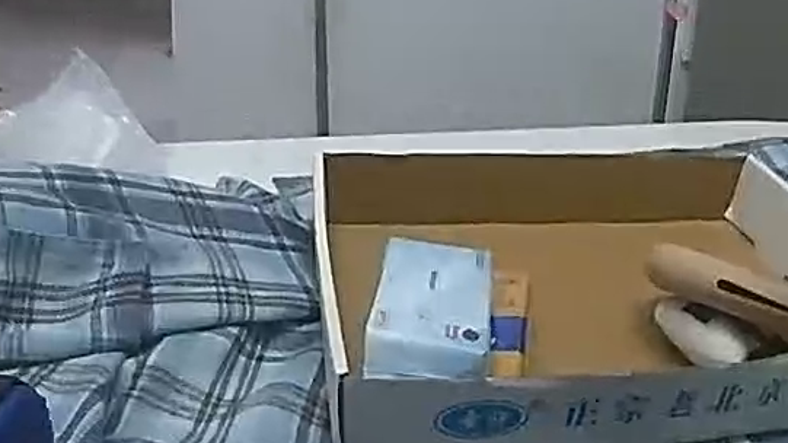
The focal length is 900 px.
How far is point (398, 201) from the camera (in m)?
0.456
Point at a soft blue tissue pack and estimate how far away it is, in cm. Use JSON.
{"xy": [430, 311], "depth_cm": 30.6}
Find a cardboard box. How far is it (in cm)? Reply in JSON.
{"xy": [600, 383], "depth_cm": 28.8}
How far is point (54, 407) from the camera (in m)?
0.285
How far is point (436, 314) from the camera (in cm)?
30.5
